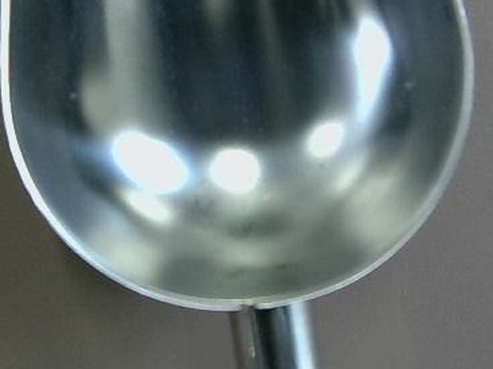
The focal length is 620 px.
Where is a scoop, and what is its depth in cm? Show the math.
Location: (237, 59)
Endpoints: (6, 121), (466, 121)
Size in the image = 466 - 6 = 460 px
Real size ≈ 11.1 cm
Distance = focal length × real size / size in the image = 620 × 11.1 / 460 = 15.0 cm
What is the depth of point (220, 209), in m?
0.149
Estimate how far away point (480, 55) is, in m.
0.172
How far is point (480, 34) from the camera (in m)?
0.171
